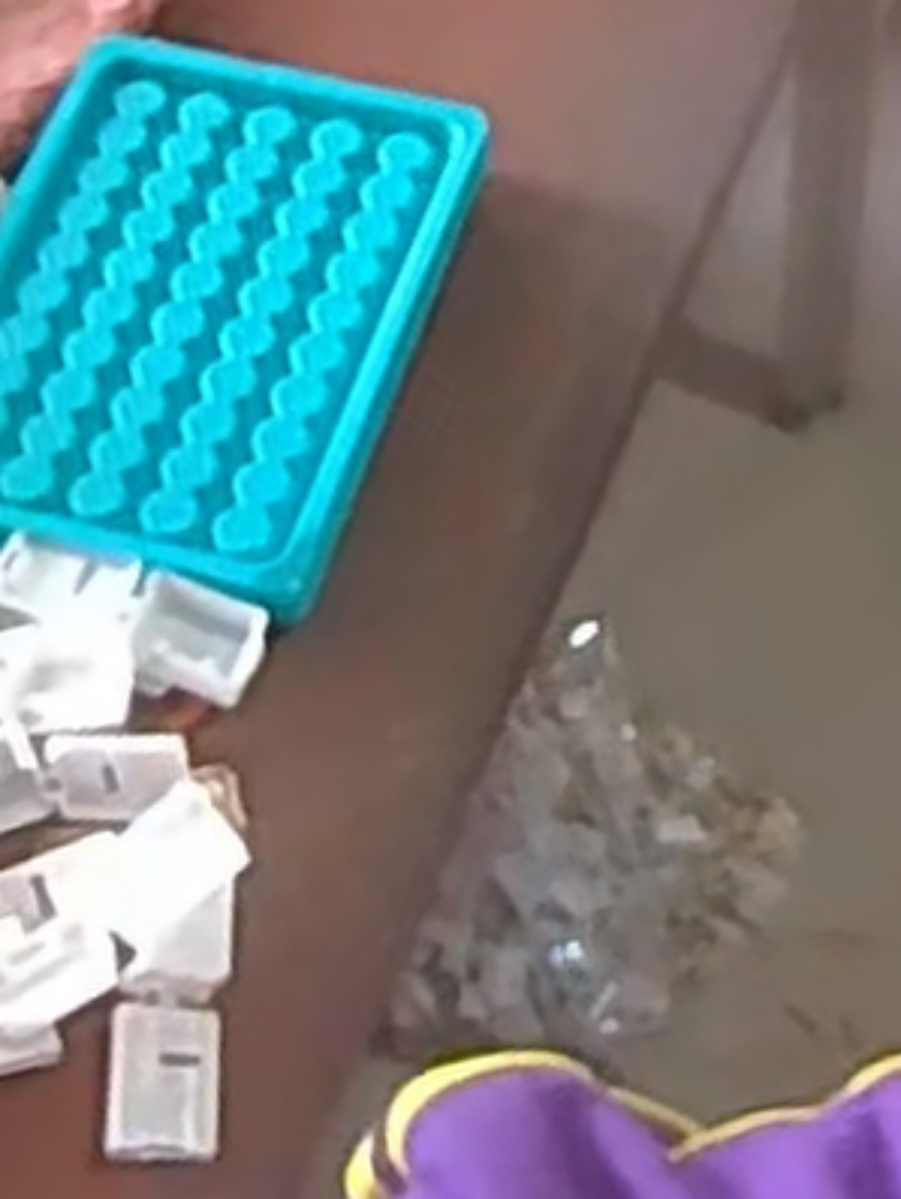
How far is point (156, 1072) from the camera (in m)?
0.427
